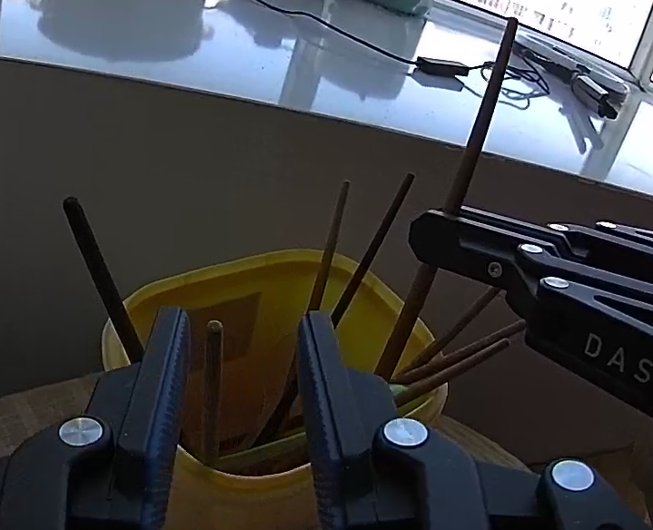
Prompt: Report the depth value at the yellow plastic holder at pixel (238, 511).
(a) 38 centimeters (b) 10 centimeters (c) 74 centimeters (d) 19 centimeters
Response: (d)

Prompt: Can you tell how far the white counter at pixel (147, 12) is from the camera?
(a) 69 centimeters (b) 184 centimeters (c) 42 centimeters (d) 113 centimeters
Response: (c)

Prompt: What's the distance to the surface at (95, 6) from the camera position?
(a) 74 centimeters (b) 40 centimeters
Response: (b)

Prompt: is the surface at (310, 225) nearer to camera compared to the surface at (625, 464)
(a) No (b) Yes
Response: (b)

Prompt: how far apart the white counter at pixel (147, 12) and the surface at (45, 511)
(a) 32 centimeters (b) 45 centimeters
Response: (b)

